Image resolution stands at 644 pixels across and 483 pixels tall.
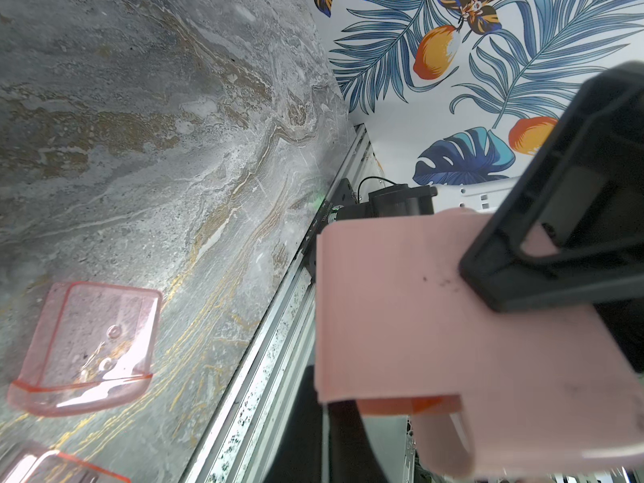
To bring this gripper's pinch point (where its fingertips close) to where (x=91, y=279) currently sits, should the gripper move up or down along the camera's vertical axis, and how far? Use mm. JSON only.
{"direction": "up", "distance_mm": 25}

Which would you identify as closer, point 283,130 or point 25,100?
point 25,100

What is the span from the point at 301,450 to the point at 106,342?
168 millimetres

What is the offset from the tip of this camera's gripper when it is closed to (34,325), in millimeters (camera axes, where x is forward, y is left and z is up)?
(49, 153, 5)

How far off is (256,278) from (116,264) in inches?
4.96

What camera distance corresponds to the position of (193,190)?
232 millimetres

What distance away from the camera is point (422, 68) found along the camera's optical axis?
50.3 cm

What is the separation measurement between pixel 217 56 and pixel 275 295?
0.240 meters

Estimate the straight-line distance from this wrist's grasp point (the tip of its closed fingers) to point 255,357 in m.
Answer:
0.197

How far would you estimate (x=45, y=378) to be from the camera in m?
0.149

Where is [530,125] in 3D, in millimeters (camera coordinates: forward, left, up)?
(499, -399, 208)

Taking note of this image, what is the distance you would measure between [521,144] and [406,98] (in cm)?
24.5

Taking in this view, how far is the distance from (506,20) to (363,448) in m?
0.601

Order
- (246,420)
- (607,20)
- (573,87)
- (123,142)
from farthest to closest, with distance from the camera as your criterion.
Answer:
(573,87) → (607,20) → (246,420) → (123,142)

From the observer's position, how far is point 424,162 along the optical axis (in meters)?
0.615

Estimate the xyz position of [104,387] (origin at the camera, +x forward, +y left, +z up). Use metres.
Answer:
(0.170, 0.131, -0.082)

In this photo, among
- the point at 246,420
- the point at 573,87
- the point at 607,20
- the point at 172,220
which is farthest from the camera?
the point at 573,87

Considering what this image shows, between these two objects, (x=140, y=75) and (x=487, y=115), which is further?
(x=487, y=115)

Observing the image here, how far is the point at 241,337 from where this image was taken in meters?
0.261

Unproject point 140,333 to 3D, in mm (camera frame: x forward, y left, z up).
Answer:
(187, 122, -57)

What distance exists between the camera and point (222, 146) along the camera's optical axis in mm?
262

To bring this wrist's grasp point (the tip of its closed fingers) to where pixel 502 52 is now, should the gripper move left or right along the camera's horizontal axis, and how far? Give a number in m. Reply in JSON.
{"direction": "right", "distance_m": 0.311}

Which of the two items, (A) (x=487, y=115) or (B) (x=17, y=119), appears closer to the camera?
(B) (x=17, y=119)

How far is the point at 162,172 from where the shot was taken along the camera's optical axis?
21.0cm

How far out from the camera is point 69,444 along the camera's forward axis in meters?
0.155

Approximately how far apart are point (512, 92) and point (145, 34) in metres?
0.568

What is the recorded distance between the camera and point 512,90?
0.476 meters
